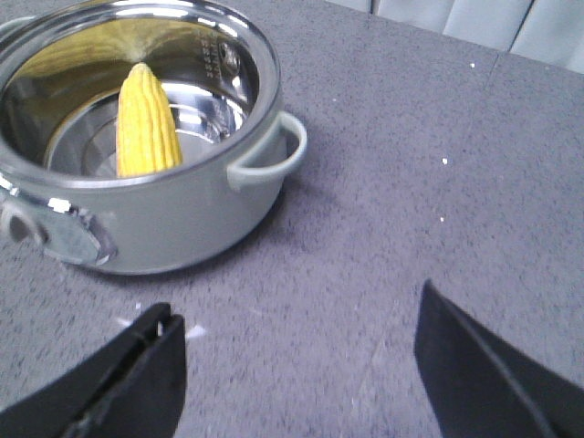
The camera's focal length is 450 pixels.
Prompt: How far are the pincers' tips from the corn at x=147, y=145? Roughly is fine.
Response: Roughly 28 centimeters

